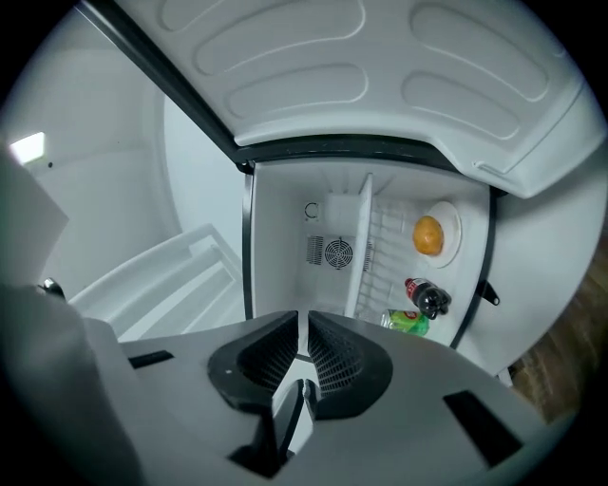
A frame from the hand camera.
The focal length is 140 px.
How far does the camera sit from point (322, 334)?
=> roughly 8 cm
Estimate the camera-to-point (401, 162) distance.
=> roughly 17 cm
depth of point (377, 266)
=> roughly 39 cm
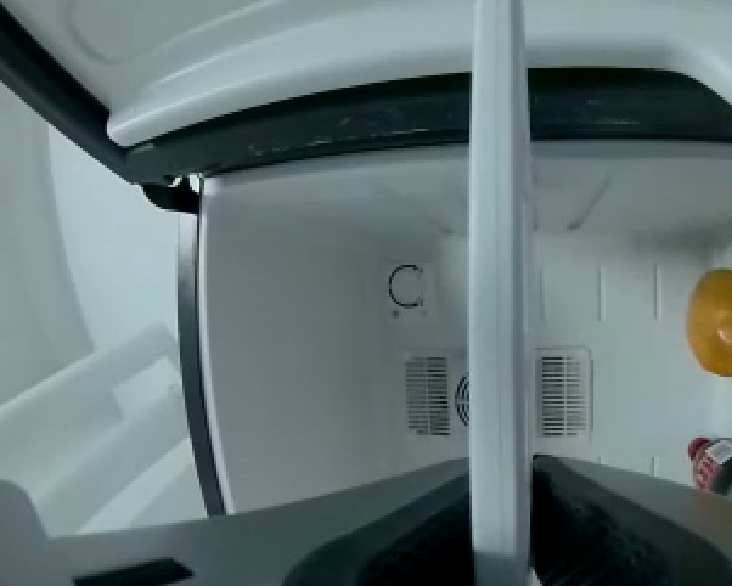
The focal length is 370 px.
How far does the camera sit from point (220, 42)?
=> roughly 15 cm
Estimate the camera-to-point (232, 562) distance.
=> roughly 6 cm
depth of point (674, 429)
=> roughly 24 cm
